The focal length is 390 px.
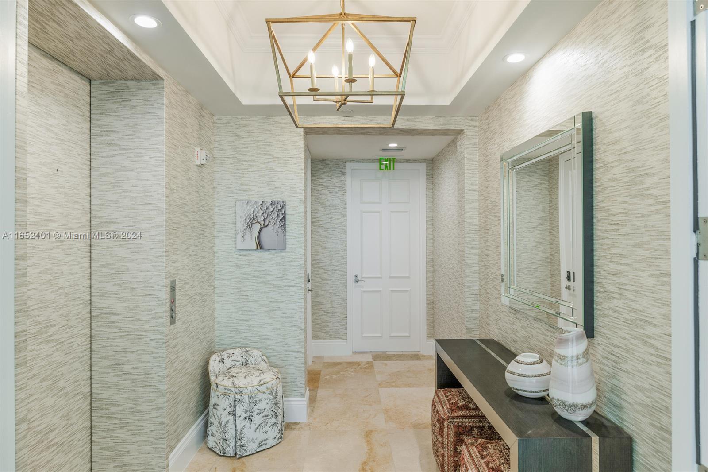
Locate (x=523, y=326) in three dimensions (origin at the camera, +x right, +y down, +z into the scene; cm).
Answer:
(104, 56, 237)

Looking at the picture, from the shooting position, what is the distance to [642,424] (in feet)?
4.60

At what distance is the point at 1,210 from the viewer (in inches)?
43.1

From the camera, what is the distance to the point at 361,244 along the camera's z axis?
4980 mm

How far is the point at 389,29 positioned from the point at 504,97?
36.3 inches

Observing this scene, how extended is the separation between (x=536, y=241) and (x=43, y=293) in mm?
2546

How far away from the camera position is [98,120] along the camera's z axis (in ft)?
7.29

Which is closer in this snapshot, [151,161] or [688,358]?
[688,358]

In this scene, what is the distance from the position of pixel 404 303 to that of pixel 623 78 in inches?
149

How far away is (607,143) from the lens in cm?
162

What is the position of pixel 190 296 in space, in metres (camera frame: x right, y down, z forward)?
(-1.12, 0.42, 2.64)

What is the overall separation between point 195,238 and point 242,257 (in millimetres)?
480

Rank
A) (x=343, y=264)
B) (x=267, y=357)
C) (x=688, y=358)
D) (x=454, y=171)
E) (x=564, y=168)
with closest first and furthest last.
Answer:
(x=688, y=358)
(x=564, y=168)
(x=267, y=357)
(x=454, y=171)
(x=343, y=264)

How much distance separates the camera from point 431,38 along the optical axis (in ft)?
9.25

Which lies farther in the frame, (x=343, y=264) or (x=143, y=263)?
(x=343, y=264)

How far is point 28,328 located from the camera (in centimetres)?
176

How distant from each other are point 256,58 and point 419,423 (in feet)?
10.1

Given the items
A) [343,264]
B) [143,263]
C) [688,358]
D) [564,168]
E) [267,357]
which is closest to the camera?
[688,358]

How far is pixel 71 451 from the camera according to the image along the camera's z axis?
2047 mm

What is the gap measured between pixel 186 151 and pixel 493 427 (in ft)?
8.43

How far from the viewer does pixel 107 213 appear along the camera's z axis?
2.22m

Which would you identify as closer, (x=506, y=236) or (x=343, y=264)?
(x=506, y=236)

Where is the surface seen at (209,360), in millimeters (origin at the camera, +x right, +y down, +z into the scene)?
(-1122, 961, 2984)
